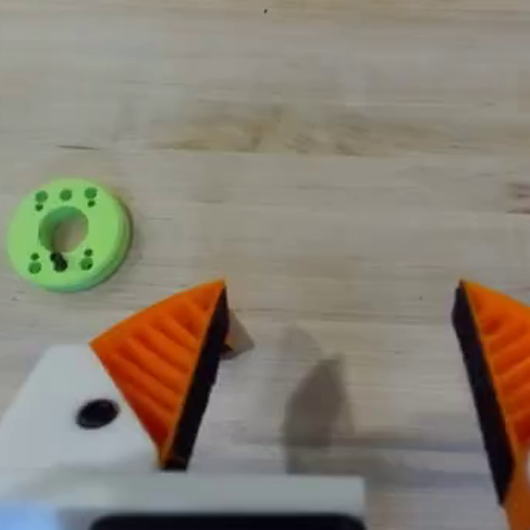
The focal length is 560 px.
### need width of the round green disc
90 millimetres

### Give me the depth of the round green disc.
413 millimetres

